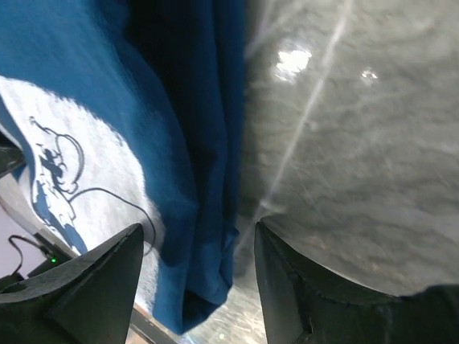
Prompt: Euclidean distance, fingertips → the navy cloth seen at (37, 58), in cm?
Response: Approx. 9.7 cm

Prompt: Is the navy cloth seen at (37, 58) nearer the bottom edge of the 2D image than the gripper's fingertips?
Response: No

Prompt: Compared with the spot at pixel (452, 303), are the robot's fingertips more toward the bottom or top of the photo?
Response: Top

